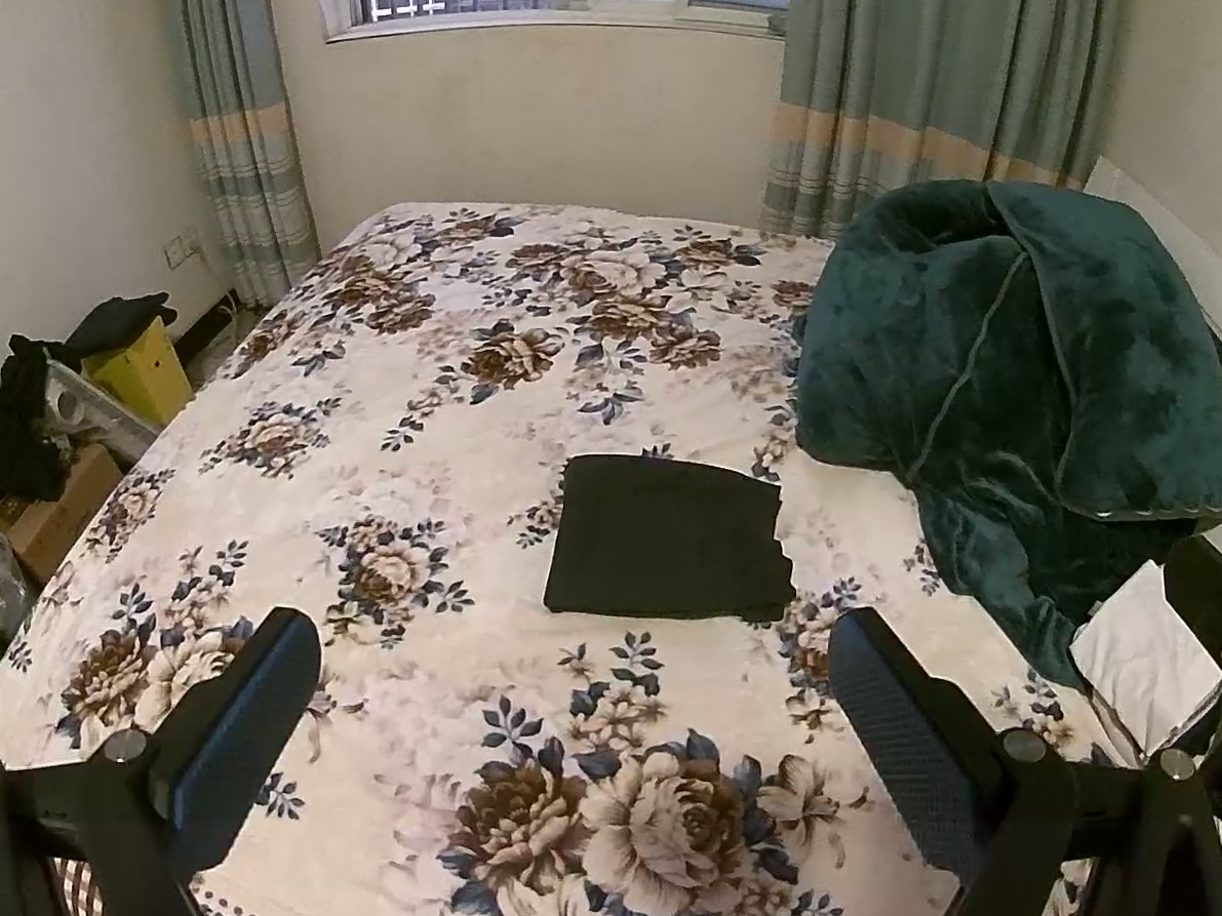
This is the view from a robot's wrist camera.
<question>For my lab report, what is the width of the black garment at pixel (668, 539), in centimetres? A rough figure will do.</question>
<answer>31 cm.</answer>
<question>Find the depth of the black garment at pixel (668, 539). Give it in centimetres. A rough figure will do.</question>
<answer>83 cm.</answer>
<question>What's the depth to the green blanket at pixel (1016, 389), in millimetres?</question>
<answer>800 mm.</answer>
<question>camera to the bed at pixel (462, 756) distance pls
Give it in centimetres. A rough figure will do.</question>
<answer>62 cm.</answer>
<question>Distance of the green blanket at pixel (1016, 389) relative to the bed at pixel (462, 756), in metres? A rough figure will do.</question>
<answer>0.93 m.</answer>
